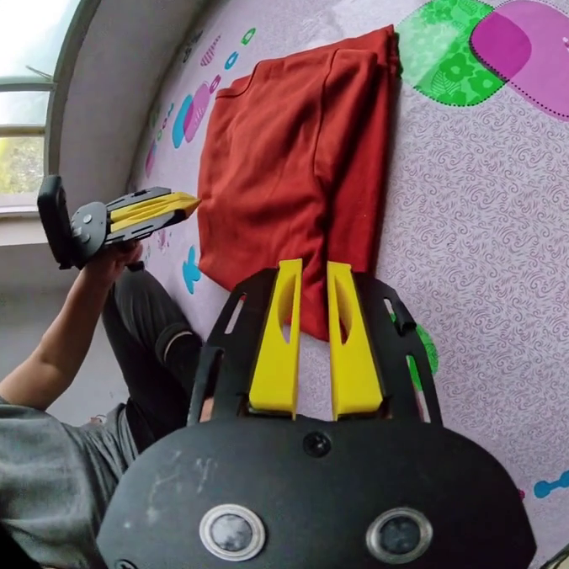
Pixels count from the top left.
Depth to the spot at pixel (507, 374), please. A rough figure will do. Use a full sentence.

The spot at pixel (507, 374) lies at roughly 4 inches from the camera.

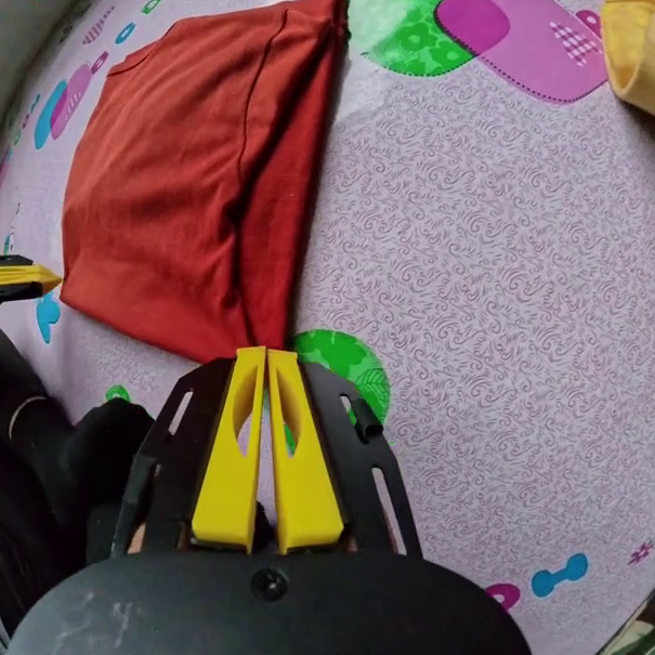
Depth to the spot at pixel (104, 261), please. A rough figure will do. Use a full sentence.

The spot at pixel (104, 261) lies at roughly 8 inches from the camera.

